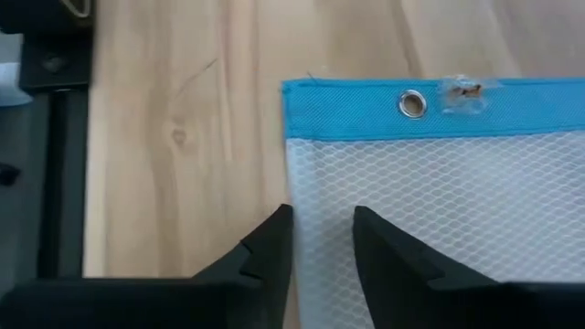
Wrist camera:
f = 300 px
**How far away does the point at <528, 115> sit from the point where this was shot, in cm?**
12.9

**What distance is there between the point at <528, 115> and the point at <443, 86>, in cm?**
4.0

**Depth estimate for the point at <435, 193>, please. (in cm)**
11.5

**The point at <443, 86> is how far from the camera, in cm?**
12.7

